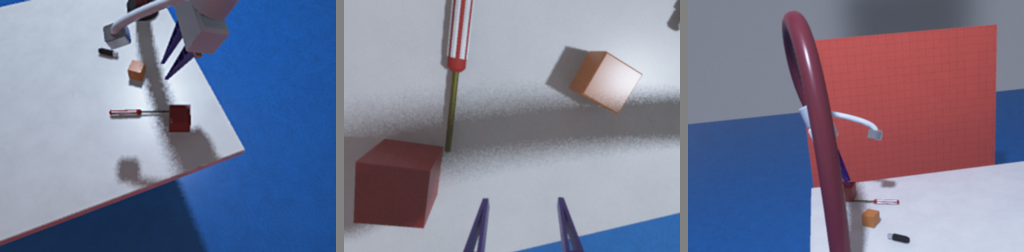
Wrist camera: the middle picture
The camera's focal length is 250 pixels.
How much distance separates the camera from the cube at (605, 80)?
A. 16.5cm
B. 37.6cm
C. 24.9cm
A
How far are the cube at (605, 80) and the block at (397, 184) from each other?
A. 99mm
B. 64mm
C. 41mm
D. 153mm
D
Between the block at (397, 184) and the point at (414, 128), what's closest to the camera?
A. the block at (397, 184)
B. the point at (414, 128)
A
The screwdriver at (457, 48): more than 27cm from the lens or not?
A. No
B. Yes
A
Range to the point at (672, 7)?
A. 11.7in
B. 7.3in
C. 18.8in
B
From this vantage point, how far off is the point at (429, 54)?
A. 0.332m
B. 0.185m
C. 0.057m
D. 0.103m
B
